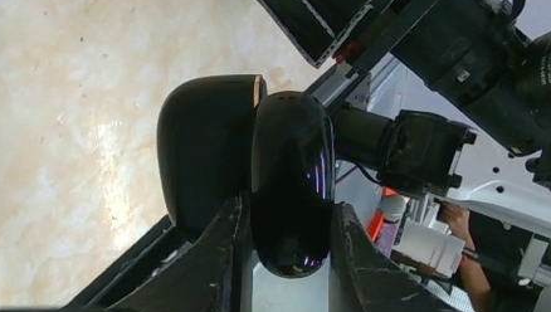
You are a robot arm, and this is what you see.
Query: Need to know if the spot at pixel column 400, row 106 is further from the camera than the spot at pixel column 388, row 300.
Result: yes
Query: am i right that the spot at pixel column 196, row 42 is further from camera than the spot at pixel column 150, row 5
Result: yes
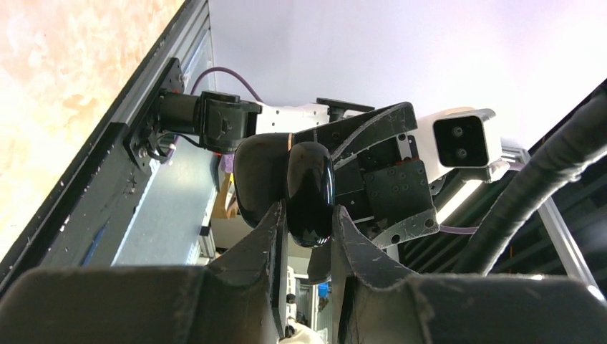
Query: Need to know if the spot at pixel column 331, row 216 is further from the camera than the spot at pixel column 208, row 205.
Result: no
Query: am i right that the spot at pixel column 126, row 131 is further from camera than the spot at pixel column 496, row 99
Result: no
